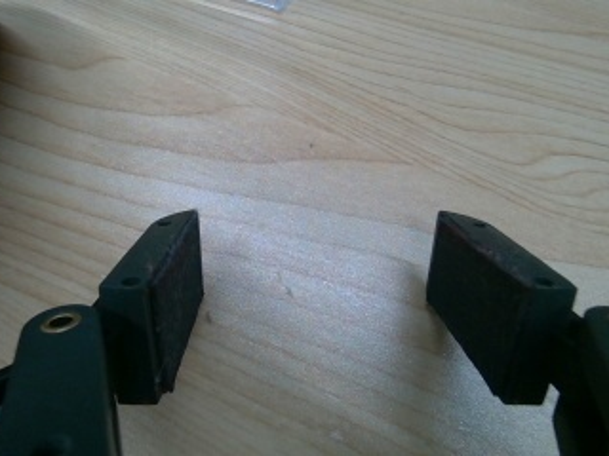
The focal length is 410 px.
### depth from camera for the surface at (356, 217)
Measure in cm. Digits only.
11.9

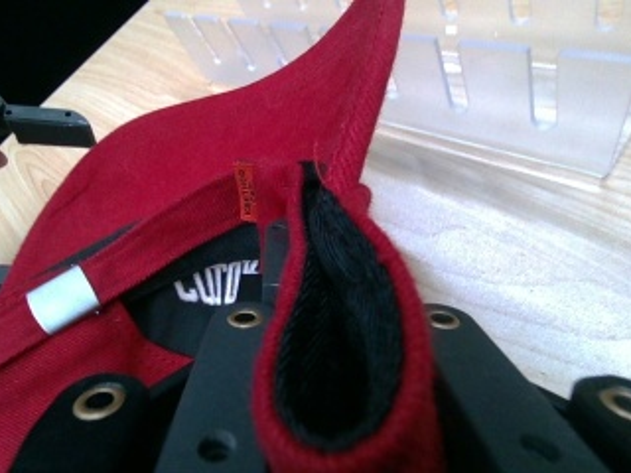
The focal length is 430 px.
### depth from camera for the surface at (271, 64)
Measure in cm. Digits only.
28.8

